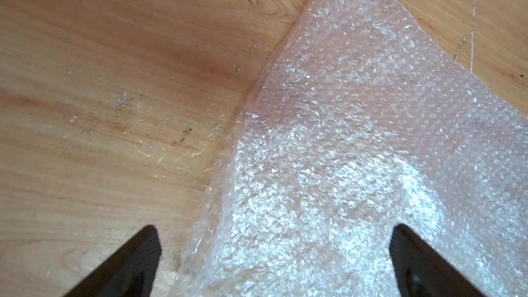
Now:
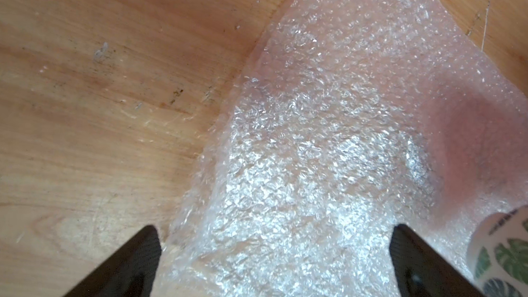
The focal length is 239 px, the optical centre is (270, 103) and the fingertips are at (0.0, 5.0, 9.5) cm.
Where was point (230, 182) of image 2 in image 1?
[236, 211]
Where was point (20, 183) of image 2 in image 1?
[51, 221]
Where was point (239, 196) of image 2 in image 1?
[245, 225]
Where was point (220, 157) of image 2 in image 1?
[226, 188]
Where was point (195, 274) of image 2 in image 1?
out of view
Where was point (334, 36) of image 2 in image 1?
[325, 71]
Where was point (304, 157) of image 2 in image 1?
[305, 184]
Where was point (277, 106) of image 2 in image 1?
[276, 138]
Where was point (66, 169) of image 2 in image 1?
[91, 206]
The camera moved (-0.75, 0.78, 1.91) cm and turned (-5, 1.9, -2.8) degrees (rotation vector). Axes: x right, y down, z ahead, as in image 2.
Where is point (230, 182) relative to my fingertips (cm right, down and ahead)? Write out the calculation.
Match in image 1: (236, 211)
Lens distortion: small
With the camera's turn undone = (236, 211) rotated by (5, -1.9, 2.8) degrees = (225, 185)
Shift in x = 225 - 230 = -5 px, too small to triangulate
Depth by eye ≈ 17.4 cm
Right of the camera ≈ -2.9 cm
Down from the camera ≈ 5.4 cm
Offset = (right, down, depth) - fingertips = (-2.9, 5.4, 17.4) - (0.0, 5.0, 9.5) = (-2.9, 0.4, 7.9) cm
Between the fingers? no
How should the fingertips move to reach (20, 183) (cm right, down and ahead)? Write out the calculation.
Match in image 1: (51, 221)
Lens distortion: small
With the camera's turn undone = (51, 221) rotated by (5, -1.9, 2.8) degrees = (39, 189)
Shift in x = 39 - 20 = 19 px
Pixels from centre = 39 - 270 = -231 px
Depth = (focal length * move right - pixels from centre * move ahead) / shift = (239 * (-0.75) - (-231) * 1.91) / 19 = (-179.25 - (-441.21)) / 19 = 261.96 / 19 = 13.8 cm
Right of the camera ≈ -14.6 cm
Down from the camera ≈ 4.4 cm
Offset = (right, down, depth) - fingertips = (-14.6, 4.4, 13.8) - (0.0, 5.0, 9.5) = (-14.6, -0.6, 4.3) cm
Between the fingers? no
